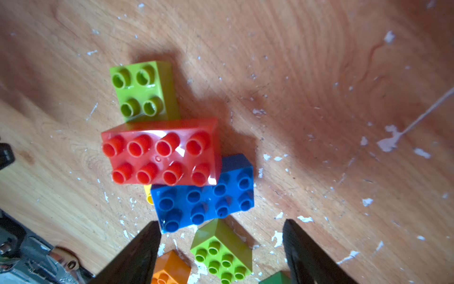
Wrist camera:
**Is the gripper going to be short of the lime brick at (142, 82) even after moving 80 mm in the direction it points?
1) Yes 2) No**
2)

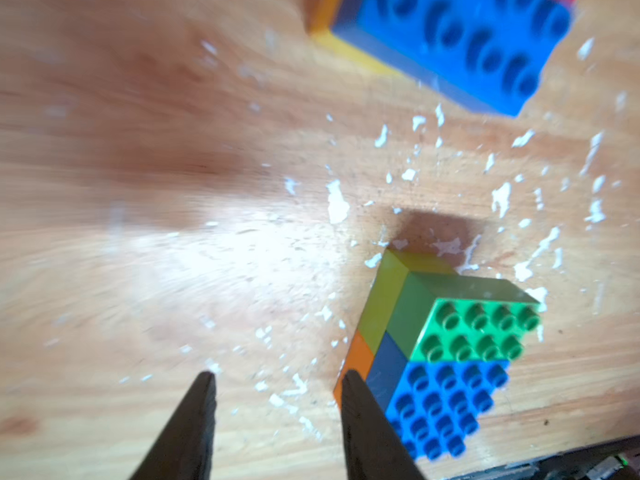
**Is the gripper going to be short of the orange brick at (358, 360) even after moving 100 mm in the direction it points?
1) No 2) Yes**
1)

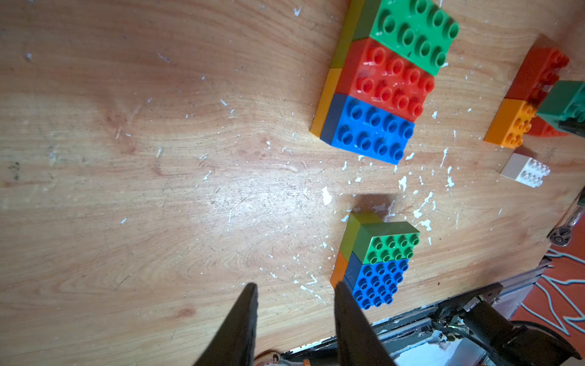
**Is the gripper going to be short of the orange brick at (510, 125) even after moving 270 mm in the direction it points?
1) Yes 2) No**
2)

